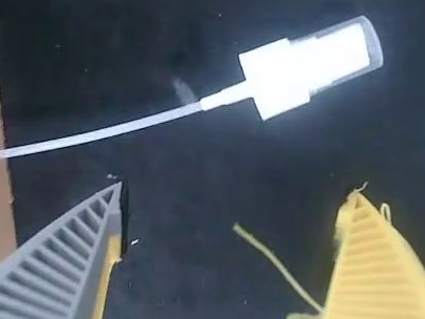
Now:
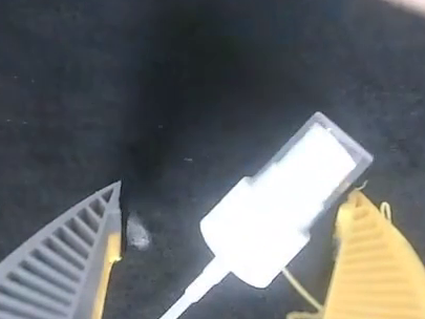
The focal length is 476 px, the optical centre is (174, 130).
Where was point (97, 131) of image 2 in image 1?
[170, 12]
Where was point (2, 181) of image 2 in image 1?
[97, 48]
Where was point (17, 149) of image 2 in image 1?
[111, 23]
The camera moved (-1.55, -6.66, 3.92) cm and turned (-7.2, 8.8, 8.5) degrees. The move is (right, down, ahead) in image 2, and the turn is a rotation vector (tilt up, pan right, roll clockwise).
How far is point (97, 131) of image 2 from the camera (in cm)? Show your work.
Same point in image 1: (170, 12)
Lens distortion: small
Corrected for the turn = (170, 12) rotated by (7.2, -8.8, -8.5) degrees = (72, -49)
Parallax in y = -49 - 131 = -180 px
Pixels from centre = -49 - 130 = -179 px
Depth = (focal length * move down - pixels from centre * move ahead) / parallax = (476 * (-6.66) - (-179) * 3.92) / (-180) = (-3170.16 - (-701.68)) / (-180) = -2468.48 / (-180) = 13.7 cm
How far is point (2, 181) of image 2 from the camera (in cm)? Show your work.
Same point in image 1: (97, 48)
Lens distortion: small
Corrected for the turn = (97, 48) rotated by (7.2, -8.8, -8.5) degrees = (-1, -1)
Parallax in y = -1 - 181 = -182 px
Pixels from centre = -1 - 130 = -131 px
Depth = (focal length * move down - pixels from centre * move ahead) / parallax = (476 * (-6.66) - (-131) * 3.92) / (-182) = (-3170.16 - (-513.52)) / (-182) = -2656.64 / (-182) = 14.6 cm
